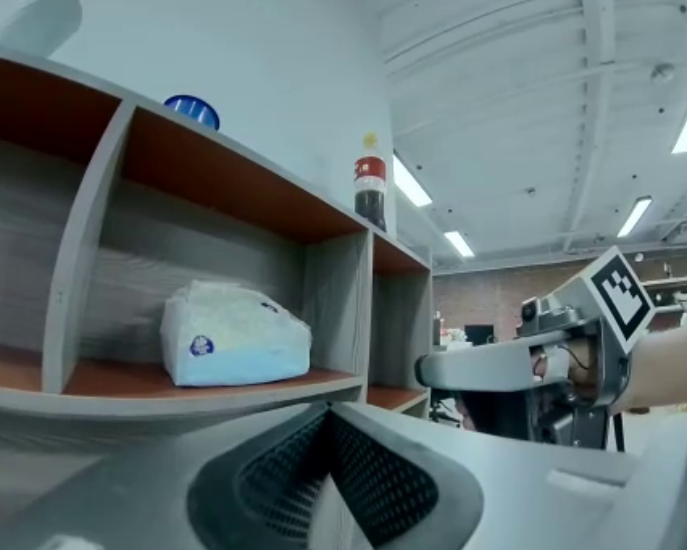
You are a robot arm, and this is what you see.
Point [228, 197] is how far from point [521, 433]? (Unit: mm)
382mm.
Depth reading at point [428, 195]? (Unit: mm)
2349mm.
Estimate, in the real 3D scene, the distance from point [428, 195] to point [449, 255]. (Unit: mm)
2804mm.
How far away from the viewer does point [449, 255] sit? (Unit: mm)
4798mm.
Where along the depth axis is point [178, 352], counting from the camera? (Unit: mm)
159mm.
